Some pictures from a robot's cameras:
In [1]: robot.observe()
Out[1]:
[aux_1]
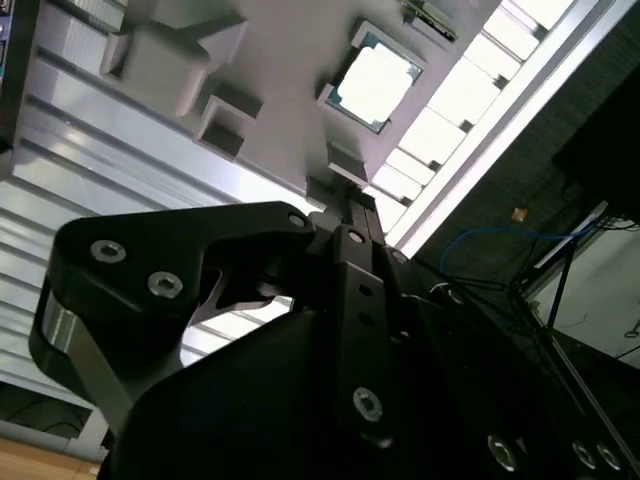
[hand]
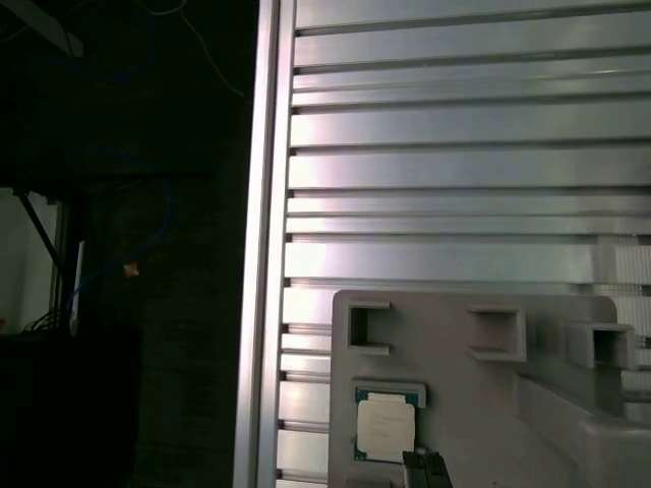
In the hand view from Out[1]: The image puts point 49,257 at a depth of 4.0ft.
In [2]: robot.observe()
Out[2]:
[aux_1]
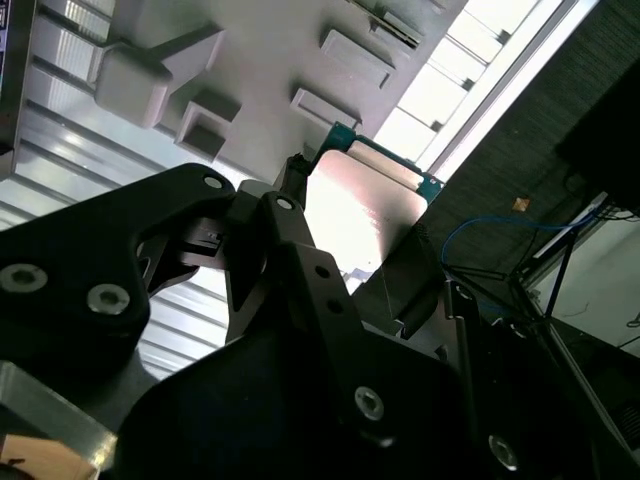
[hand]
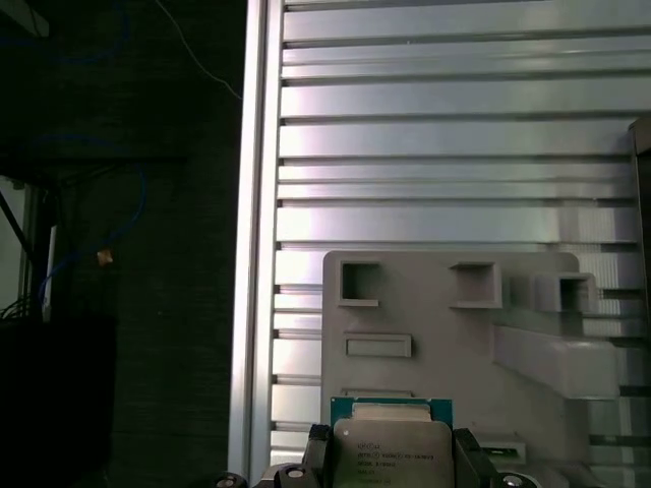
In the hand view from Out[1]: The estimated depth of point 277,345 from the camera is 1.1ft.
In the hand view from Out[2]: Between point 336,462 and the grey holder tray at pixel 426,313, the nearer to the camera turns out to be point 336,462.
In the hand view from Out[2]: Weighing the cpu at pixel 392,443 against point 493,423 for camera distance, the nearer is the cpu at pixel 392,443.
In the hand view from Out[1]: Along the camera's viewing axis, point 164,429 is 4.1ft out.
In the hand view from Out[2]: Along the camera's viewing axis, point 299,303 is 1.2ft out.
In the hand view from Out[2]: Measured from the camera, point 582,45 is 1.2ft away.
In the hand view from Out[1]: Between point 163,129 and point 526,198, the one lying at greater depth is point 163,129.
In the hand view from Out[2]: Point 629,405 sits 1.1ft from the camera.
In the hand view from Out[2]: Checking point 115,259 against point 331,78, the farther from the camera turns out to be point 115,259.
